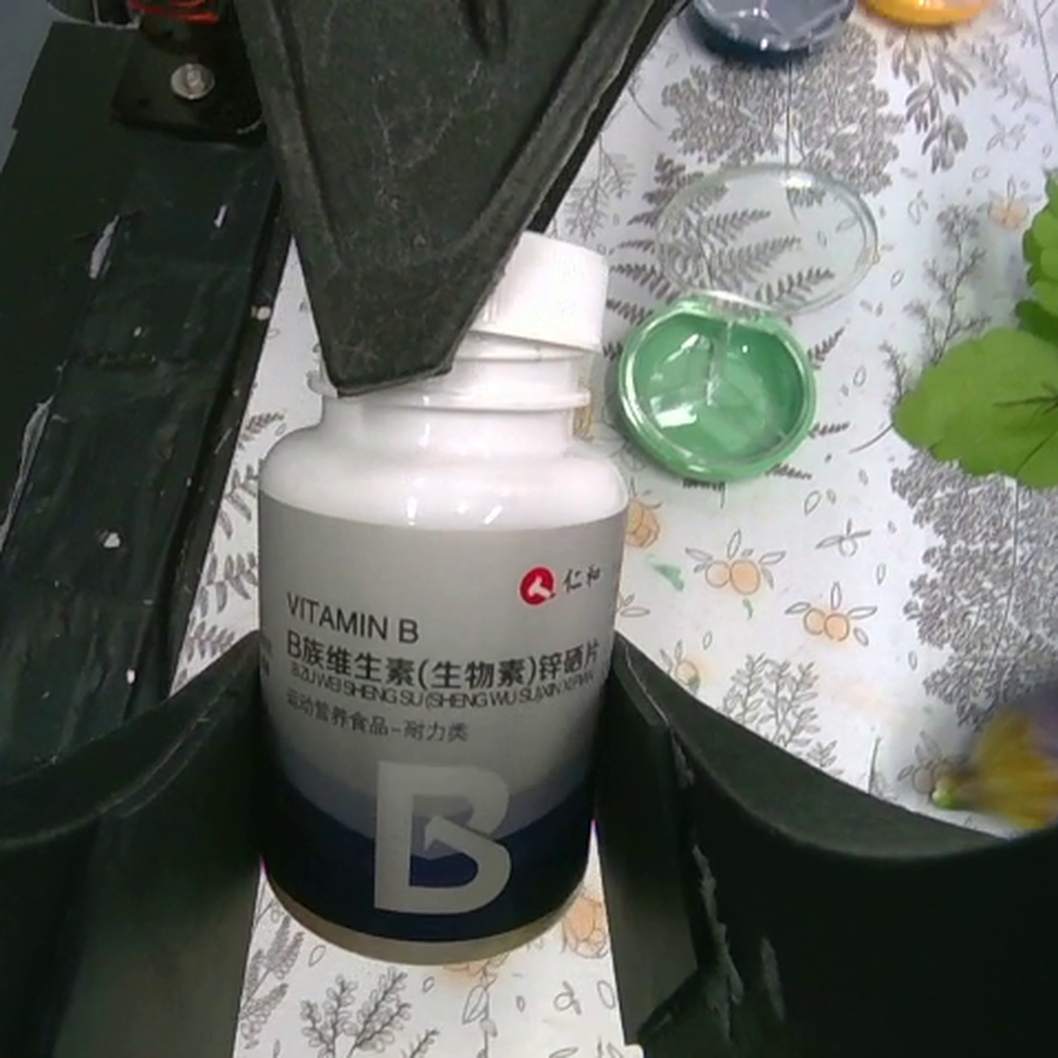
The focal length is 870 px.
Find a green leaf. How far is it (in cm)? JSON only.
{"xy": [1041, 375], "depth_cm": 32.3}
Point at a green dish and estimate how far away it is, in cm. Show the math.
Position in the image: (715, 386)
Edge pixels: (616, 389), (814, 389)
Span in the image = 814 - 616 = 198 px
Physical span ≈ 7.4 cm
Distance from the camera = focal length × physical span / span in the image = 870 × 7.4 / 198 = 32.5 cm
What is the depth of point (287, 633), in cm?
10.6
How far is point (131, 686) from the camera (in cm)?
30.6
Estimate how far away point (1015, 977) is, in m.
0.04
